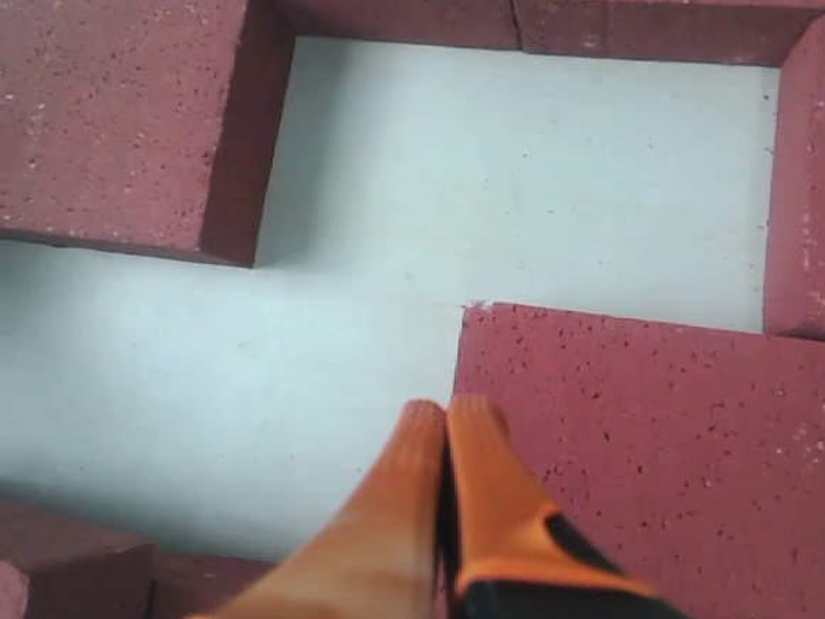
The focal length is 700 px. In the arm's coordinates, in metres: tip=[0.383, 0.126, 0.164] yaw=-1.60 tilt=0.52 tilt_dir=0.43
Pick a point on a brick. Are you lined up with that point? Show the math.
Brick: at (144, 87)
Going straight down, the gripper lands at: (533, 393)
Error right in the image ~ -0.170 m
Error up in the image ~ 0.124 m
Image right, in the arm's axes = (cos(yaw), sin(yaw)) = (cos(-1.60), sin(-1.60)) = (-0.029, -1.000)
Image up, in the arm's axes = (-sin(yaw), cos(yaw)) = (1.000, -0.029)
Move = error right * image right + error up * image up = -0.170 * (-0.029, -1.000) + 0.124 * (1.000, -0.029) = (0.129, 0.166) m
Target = tip + move = (0.383, 0.126) + (0.129, 0.166) = (0.512, 0.292) m
Distance to move = sqrt(0.129**2 + 0.166**2) = 0.210 m
Lined up (within 0.02 m)? 0.210 >= 0.02, so no
